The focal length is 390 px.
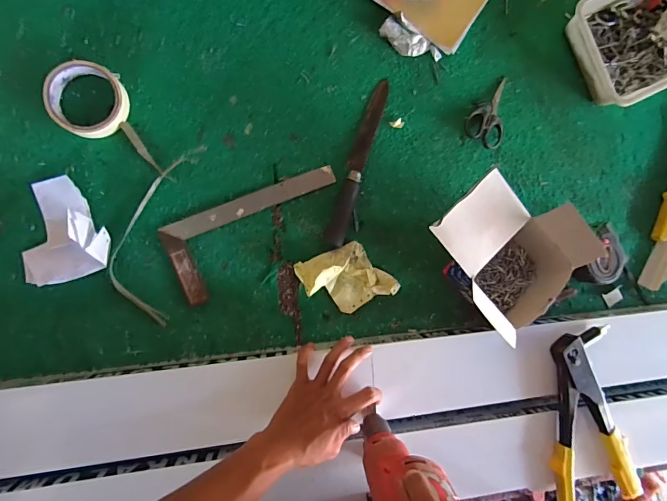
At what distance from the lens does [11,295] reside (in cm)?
50.8

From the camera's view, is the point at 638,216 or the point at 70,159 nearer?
the point at 70,159

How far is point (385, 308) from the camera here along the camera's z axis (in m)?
0.577

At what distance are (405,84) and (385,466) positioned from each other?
0.496m

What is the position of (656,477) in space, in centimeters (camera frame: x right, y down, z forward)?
(110.6, 77.3, 132.5)

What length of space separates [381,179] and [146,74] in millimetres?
348

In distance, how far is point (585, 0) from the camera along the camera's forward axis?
0.553 meters

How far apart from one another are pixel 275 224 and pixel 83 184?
0.250 m

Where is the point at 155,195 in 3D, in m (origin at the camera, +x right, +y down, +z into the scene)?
(-0.235, -0.074, 0.530)

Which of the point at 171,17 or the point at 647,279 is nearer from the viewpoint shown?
the point at 171,17

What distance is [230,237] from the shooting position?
0.546 meters

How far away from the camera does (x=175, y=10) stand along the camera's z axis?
0.531 meters

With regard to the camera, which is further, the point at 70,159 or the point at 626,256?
the point at 626,256

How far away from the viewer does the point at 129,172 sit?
527mm

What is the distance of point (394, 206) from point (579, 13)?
0.394 meters

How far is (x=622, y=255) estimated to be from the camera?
579mm

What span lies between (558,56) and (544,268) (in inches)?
13.29

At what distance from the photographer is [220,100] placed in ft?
1.772

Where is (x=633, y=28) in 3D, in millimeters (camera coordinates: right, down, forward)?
(474, -349, 592)

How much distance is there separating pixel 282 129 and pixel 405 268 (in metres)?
0.266

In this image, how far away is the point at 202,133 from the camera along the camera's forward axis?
53.7 centimetres
